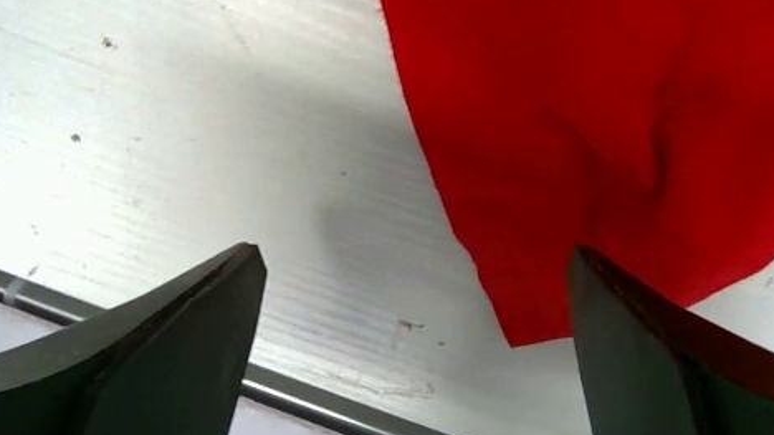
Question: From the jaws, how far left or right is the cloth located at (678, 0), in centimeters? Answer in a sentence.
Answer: I need to move sideways to line up with the cloth located at (678, 0), and the move is 5.4 cm to the right.

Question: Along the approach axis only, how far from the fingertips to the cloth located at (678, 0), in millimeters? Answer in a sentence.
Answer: The approach-axis offset between the TCP and the cloth located at (678, 0) is 30 mm.

